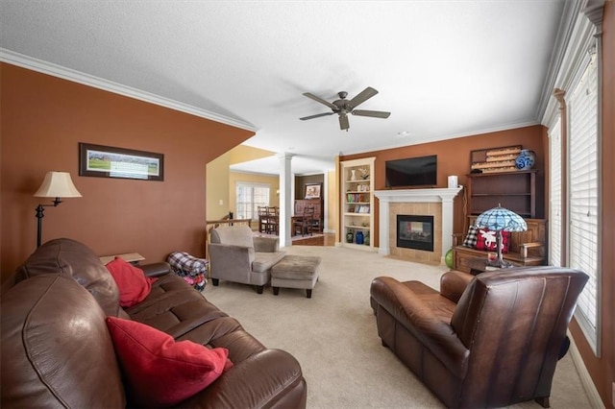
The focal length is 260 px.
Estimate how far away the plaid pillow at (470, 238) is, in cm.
411.3
